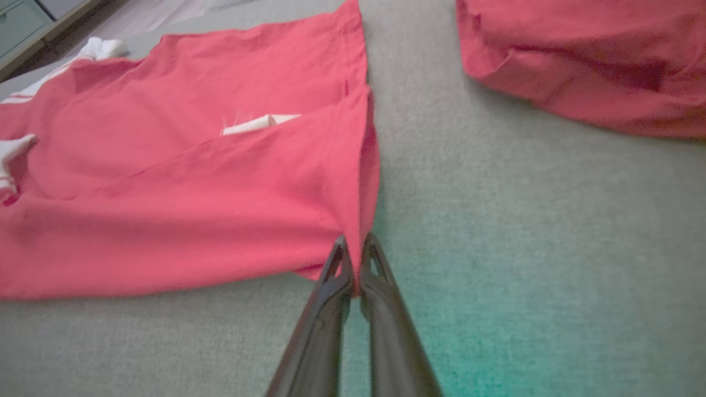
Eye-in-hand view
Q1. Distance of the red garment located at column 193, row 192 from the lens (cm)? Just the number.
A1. 14.3

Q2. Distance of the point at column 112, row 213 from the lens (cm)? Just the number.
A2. 13.6

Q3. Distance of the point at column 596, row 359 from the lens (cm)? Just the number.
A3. 9.2

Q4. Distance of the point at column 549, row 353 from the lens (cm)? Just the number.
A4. 9.5

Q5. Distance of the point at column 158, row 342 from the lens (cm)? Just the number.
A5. 12.2

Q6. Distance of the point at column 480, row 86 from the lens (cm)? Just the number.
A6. 15.7

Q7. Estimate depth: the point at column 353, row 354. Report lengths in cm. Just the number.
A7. 10.6

